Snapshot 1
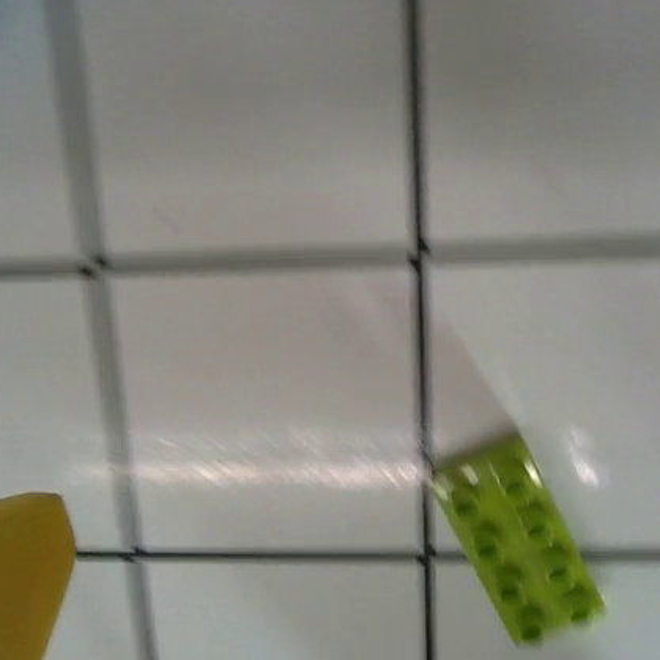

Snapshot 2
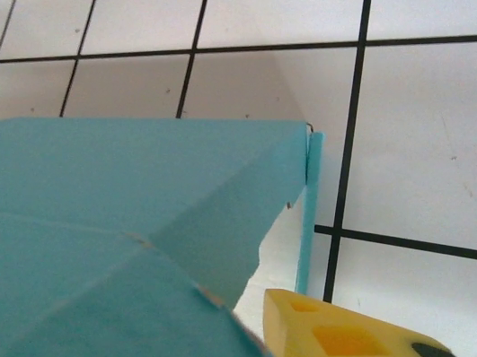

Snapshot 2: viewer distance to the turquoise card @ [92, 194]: 3 in
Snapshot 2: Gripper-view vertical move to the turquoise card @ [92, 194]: up
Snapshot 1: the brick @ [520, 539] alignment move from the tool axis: right 2 in, down 3 in
